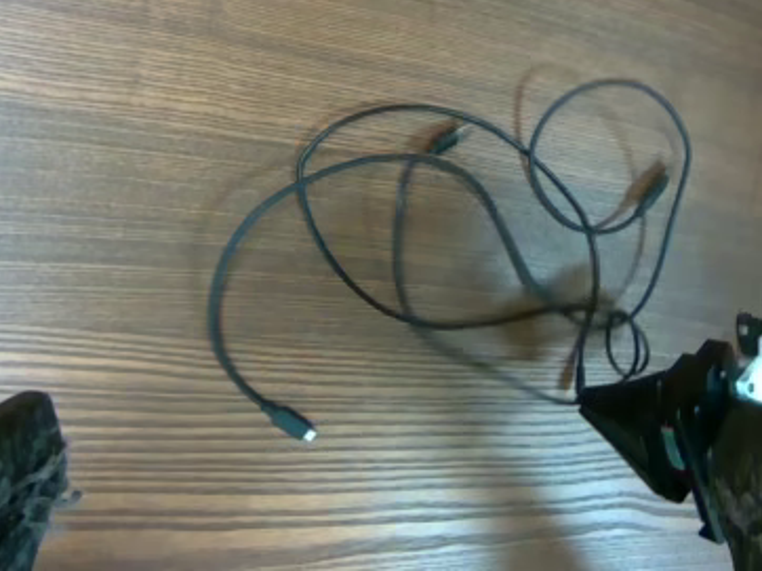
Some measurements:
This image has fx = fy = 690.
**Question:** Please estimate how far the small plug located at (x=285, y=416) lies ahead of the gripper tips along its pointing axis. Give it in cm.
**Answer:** 24.5 cm

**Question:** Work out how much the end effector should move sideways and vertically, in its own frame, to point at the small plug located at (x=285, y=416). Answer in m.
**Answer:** left by 0.069 m and down by 0.235 m

